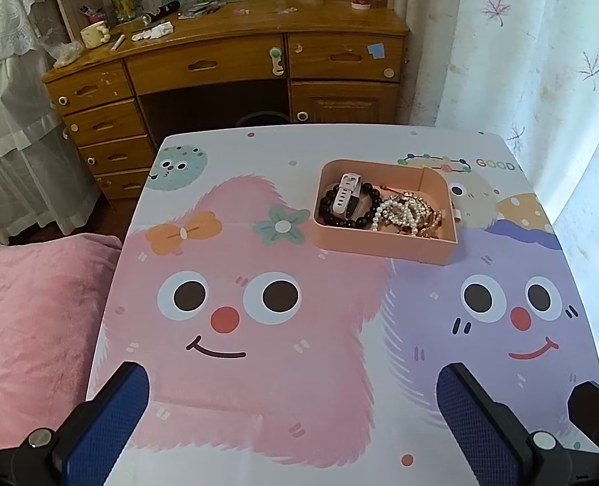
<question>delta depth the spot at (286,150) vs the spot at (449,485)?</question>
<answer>30.1cm</answer>
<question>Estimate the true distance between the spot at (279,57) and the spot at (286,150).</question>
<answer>49.6cm</answer>
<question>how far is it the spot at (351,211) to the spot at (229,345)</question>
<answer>23.5cm</answer>
